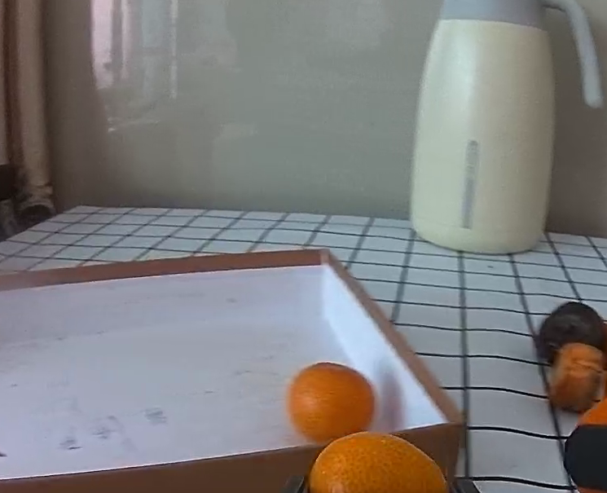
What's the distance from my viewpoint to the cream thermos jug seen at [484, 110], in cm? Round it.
51cm.
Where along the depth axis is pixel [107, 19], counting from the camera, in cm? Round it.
72cm.
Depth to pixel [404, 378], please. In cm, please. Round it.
26cm.
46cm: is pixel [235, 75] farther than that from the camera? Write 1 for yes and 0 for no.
1
